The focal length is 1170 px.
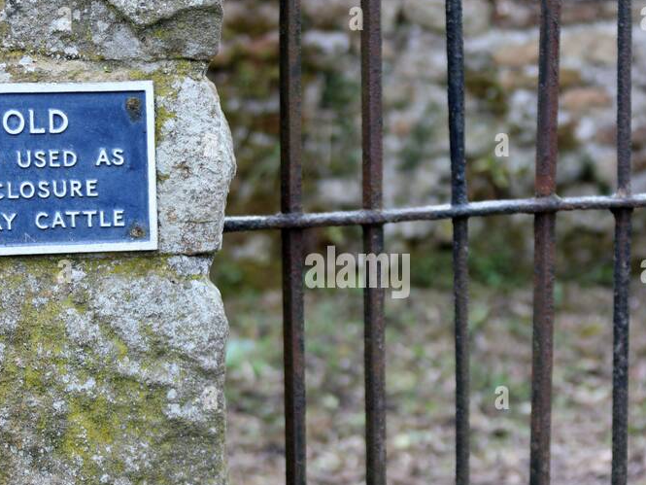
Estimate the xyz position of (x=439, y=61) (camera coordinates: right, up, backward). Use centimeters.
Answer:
(58, 90, -590)

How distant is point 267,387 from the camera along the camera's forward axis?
4.98 m

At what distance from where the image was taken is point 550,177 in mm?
2063

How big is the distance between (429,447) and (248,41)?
2436 mm

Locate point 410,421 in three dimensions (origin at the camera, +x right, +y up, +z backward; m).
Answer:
(0.35, -0.71, -4.60)

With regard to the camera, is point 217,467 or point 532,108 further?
point 532,108

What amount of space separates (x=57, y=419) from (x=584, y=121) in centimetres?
461

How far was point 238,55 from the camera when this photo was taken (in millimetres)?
5891

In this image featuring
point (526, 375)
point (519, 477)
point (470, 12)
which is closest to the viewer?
point (519, 477)

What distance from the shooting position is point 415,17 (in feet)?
19.2

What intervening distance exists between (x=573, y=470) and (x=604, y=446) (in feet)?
0.81

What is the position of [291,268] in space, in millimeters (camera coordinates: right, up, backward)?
(-53, -45, -2002)

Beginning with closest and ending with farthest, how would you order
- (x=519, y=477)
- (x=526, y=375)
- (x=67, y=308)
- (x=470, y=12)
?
(x=67, y=308)
(x=519, y=477)
(x=526, y=375)
(x=470, y=12)

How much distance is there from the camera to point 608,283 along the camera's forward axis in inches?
234

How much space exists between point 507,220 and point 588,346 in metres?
0.91

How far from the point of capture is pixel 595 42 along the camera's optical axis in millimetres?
5902

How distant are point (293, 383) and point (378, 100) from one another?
19.5 inches

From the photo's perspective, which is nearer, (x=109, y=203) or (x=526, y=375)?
(x=109, y=203)

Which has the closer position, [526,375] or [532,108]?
[526,375]

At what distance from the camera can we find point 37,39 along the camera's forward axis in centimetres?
177

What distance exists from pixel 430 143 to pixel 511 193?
478 mm

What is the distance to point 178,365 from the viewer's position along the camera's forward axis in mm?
1790

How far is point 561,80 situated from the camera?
5938 mm
